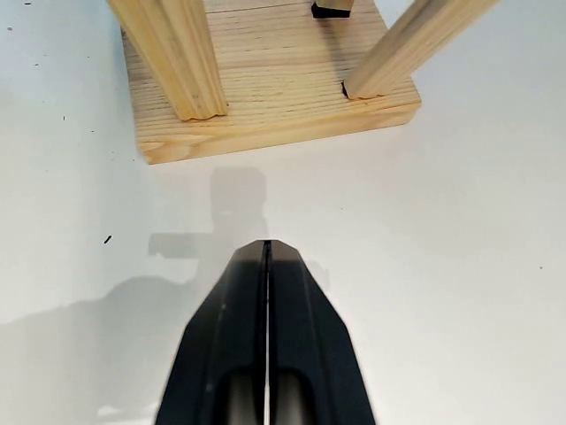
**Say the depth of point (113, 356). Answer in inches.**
about 6.6 in

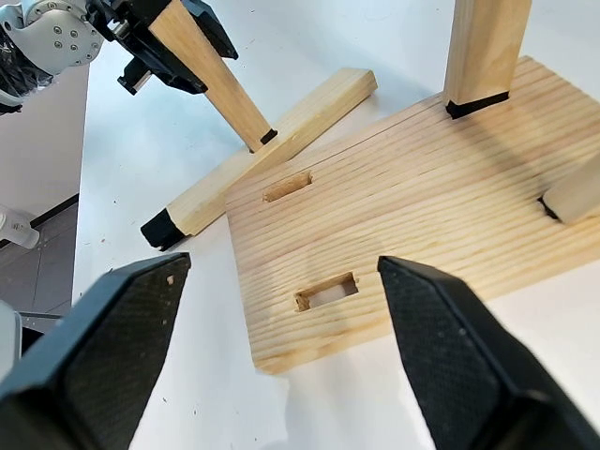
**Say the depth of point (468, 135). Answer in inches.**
about 6.9 in

